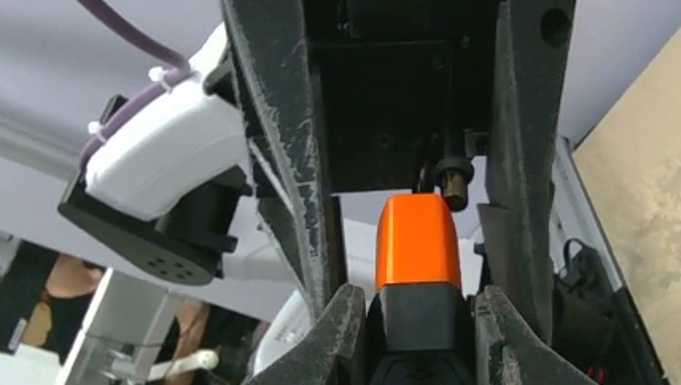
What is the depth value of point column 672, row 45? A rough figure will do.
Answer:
67 centimetres
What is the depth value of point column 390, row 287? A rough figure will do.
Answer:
14 centimetres
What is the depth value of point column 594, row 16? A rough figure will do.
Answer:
71 centimetres
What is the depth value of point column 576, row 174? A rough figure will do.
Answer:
74 centimetres
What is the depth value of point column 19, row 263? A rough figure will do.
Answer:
125 centimetres
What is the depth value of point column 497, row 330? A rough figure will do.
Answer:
11 centimetres
